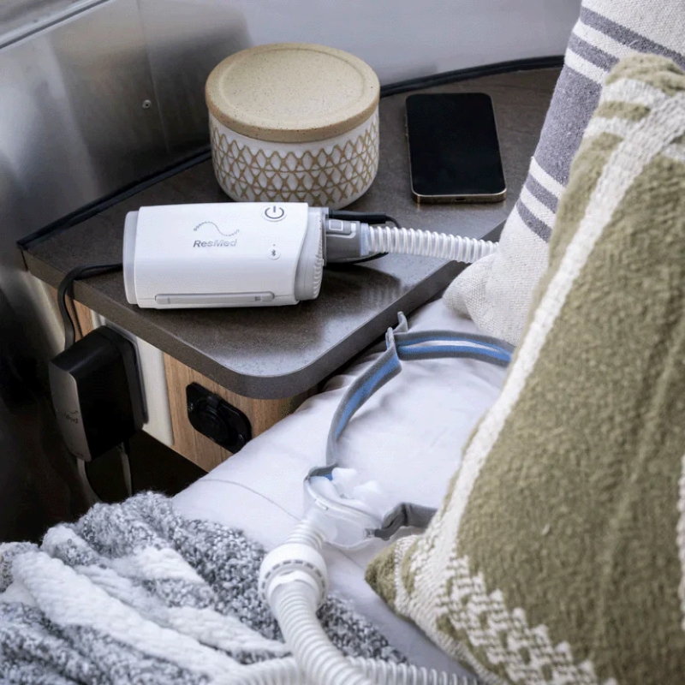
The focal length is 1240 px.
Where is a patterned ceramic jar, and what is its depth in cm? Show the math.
Pixel: (294, 125)
Edge pixels: (207, 101), (377, 145)
Span in the image = √((377 - 207)² + (145 - 101)²) = 176 px
Real span ≈ 12.8 cm
Depth = focal length × real span / span in the image = 1240 × 12.8 / 176 = 90.2 cm
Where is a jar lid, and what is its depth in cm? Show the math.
Pixel: (292, 92)
Edge pixels: (206, 92), (379, 91)
Span in the image = √((379 - 206)² + (92 - 91)²) = 173 px
Real span ≈ 12.7 cm
Depth = focal length × real span / span in the image = 1240 × 12.7 / 173 = 91.0 cm
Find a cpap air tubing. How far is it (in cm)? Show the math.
Pixel: (397, 242)
Edge pixels: (325, 239), (497, 249)
Span in the image = √((497 - 325)² + (249 - 239)²) = 172 px
Real span ≈ 11.9 cm
Depth = focal length × real span / span in the image = 1240 × 11.9 / 172 = 85.8 cm
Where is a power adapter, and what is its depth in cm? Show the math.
Pixel: (97, 393)
Edge pixels: (93, 458), (100, 326)
Span in the image = √((100 - 93)² + (458 - 326)²) = 132 px
Real span ≈ 9.6 cm
Depth = focal length × real span / span in the image = 1240 × 9.6 / 132 = 90.2 cm
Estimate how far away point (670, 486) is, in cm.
57.8
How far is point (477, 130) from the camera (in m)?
0.999
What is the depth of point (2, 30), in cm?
86.6
